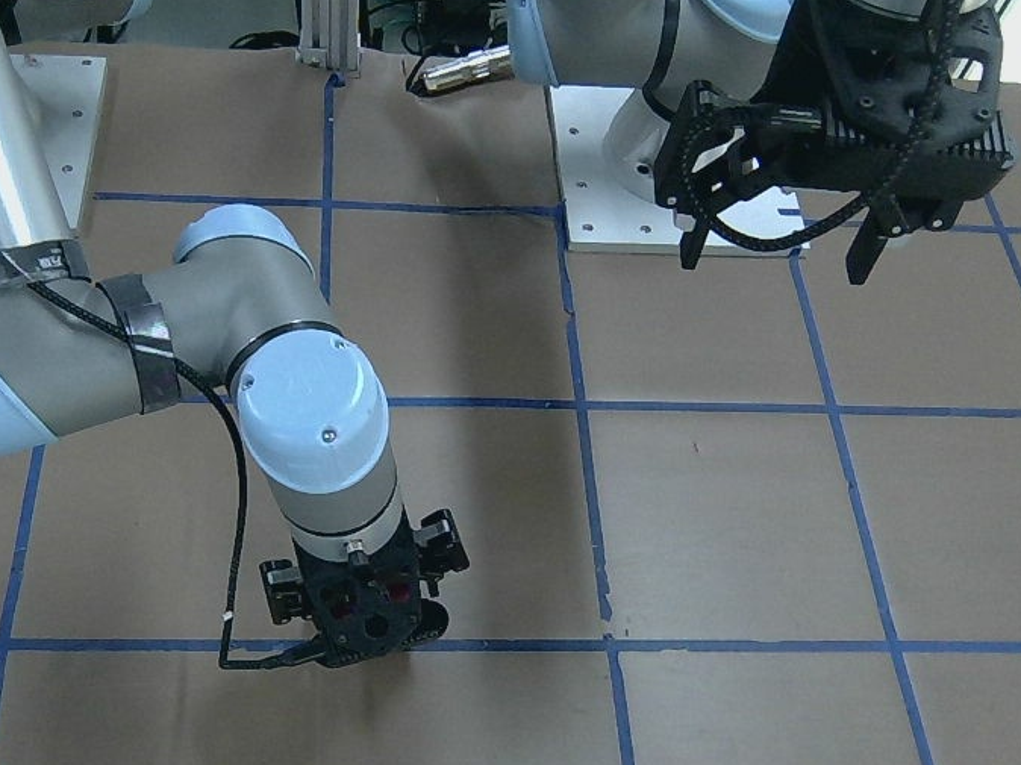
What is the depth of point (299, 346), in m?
0.553
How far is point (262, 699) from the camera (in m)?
0.825
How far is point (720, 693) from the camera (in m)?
0.849
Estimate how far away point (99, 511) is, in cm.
90.2
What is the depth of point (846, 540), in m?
0.924
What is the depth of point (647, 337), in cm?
103.0
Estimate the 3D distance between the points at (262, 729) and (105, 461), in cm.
28.4
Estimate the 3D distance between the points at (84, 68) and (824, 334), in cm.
83.1
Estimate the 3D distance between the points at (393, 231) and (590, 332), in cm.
22.9
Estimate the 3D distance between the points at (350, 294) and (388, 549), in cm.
43.6
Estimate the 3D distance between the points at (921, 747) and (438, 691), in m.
0.384
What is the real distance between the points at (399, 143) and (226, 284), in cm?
61.2
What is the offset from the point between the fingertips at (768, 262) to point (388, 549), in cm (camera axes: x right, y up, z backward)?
-21.2, -16.3, -7.8
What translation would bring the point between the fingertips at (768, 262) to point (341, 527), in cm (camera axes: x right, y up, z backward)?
-23.9, -14.8, -3.4
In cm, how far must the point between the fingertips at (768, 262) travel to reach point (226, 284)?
30.4
